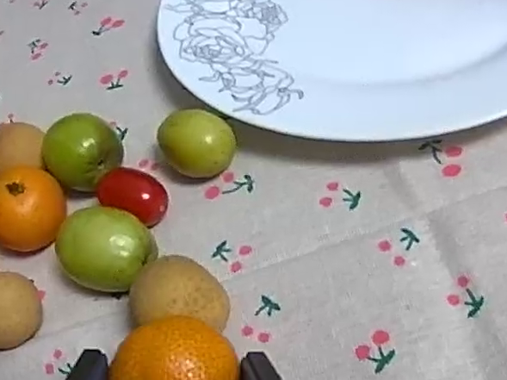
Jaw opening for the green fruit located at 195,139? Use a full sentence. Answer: A grasp on the green fruit located at 195,139 requires a jaw opening of about 2.9 centimetres.
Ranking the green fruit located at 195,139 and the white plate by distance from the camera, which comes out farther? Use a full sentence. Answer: Of the two, the green fruit located at 195,139 and the white plate, the farther is the white plate.
